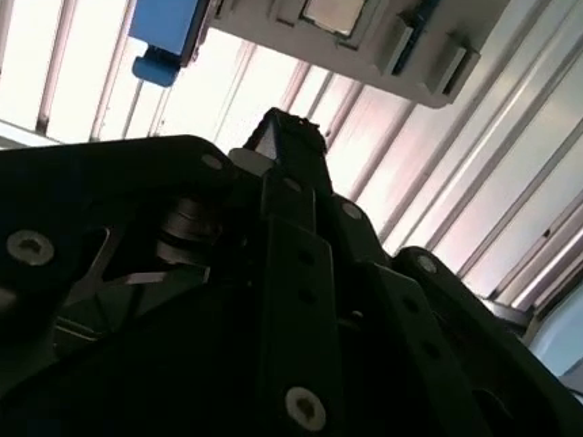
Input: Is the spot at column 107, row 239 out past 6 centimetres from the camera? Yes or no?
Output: yes
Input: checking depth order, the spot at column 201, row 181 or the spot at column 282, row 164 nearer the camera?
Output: the spot at column 201, row 181
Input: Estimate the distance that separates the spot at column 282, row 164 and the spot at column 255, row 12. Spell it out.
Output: twenty-three centimetres
